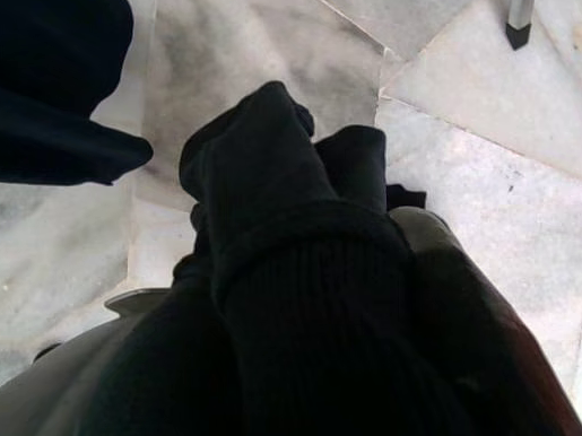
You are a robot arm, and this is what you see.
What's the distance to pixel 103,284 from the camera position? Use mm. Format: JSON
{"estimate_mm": 596}
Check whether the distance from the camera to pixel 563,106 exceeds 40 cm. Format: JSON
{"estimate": true}
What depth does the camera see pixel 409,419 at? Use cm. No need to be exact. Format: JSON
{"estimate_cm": 6}
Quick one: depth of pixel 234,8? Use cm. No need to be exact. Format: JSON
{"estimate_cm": 56}
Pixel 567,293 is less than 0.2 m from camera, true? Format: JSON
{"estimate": false}
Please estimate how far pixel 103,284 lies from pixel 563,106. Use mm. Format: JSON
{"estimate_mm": 632}
